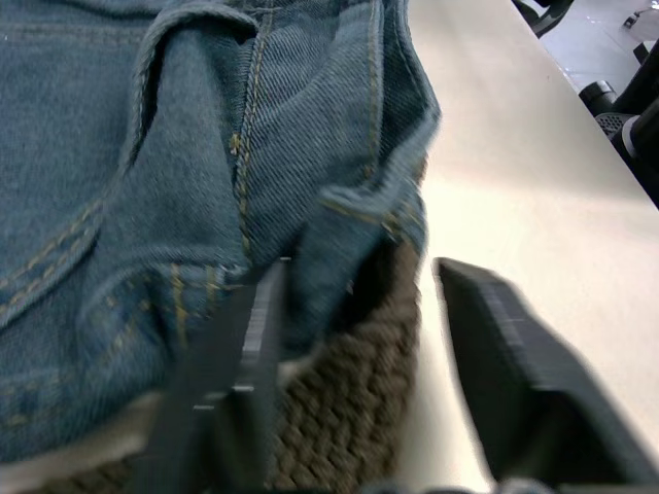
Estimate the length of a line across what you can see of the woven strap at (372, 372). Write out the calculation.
Actual span: about 2.1 cm
Edge pixels: (315, 360), (413, 381)
Apparent span = sqrt((413 - 315)^2 + (381 - 360)^2) = 100 px
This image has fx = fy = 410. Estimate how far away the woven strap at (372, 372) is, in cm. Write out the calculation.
Depth = focal length * actual span / apparent span = 410 * 2.1 / 100 = 8.6 cm
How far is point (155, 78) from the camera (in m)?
0.12
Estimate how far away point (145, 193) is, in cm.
9.5
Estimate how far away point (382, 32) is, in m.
0.13
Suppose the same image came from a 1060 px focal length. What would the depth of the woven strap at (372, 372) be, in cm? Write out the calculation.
Depth = focal length * actual span / apparent span = 1060 * 2.1 / 100 = 22.3 cm
